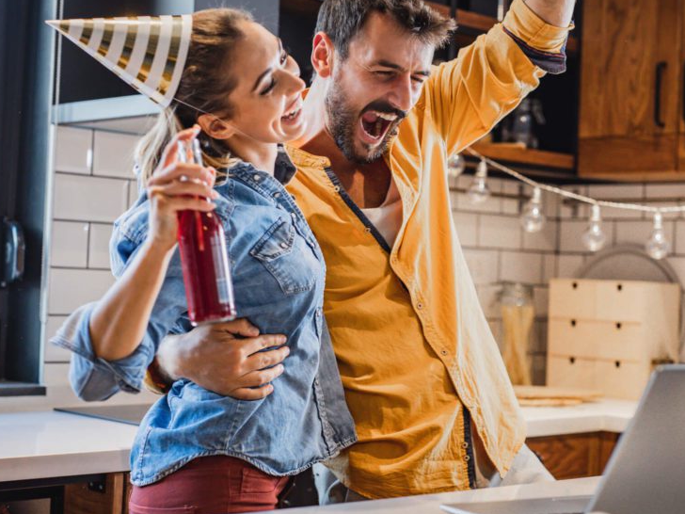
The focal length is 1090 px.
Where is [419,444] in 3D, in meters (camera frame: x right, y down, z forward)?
(0.11, 0.27, 1.56)

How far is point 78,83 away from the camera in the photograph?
7.88 feet

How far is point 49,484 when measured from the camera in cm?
189

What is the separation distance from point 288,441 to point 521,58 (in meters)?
0.71

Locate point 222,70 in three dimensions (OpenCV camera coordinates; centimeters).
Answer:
(-13, -21, 122)

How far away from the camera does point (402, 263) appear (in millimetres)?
1592

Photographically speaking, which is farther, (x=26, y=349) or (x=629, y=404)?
(x=629, y=404)

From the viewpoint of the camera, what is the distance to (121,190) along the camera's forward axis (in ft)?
8.57

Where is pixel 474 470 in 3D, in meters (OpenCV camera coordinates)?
(0.19, 0.31, 1.60)

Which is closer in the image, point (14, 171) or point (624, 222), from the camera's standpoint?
point (14, 171)

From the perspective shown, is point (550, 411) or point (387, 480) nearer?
point (387, 480)

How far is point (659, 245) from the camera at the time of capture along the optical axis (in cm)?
307

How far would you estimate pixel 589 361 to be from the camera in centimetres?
345

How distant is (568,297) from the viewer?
3.50m

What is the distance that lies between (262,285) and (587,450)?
5.93ft

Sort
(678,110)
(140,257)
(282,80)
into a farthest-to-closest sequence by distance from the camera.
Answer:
(678,110)
(282,80)
(140,257)

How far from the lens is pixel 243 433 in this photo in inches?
50.9

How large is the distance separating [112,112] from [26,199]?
46cm

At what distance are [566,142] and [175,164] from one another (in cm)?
264

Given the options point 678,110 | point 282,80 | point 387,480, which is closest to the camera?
point 282,80

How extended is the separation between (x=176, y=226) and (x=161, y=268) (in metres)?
0.05

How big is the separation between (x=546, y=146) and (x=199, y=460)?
2.50 metres

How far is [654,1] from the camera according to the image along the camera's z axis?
3222 millimetres
